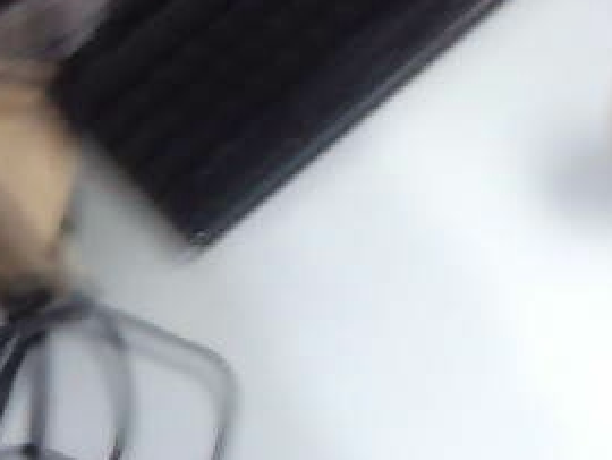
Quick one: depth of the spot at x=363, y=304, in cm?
50.3 centimeters

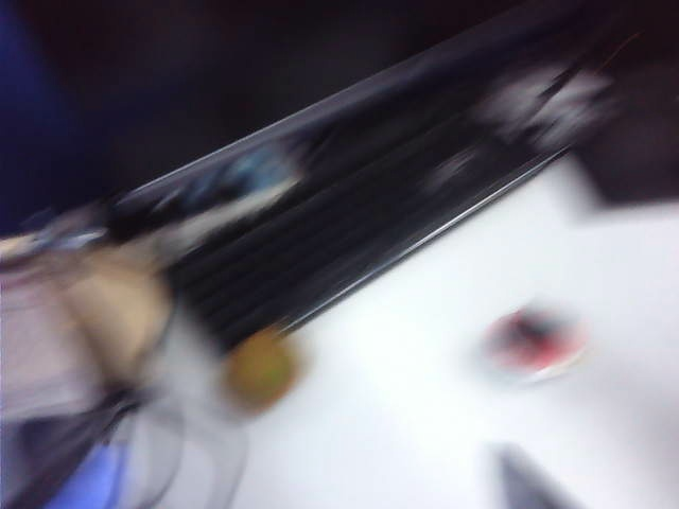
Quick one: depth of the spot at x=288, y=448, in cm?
37.4 centimeters

